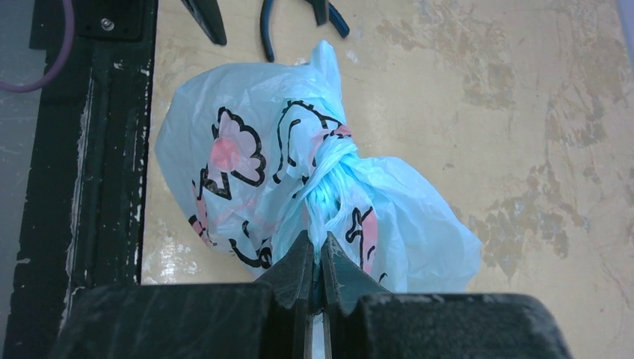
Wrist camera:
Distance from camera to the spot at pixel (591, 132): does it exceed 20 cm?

yes

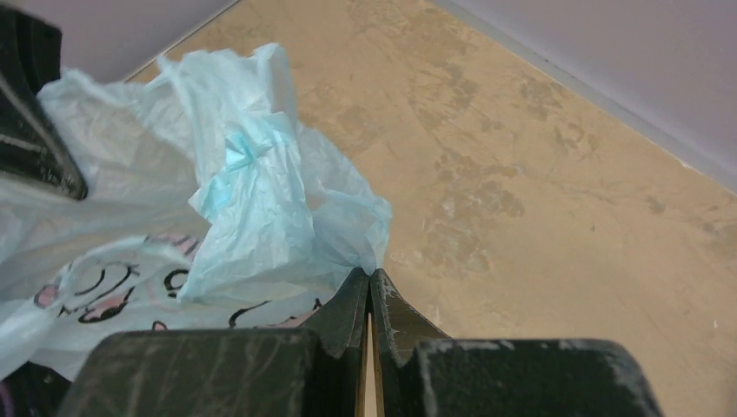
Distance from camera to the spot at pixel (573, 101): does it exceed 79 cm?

no

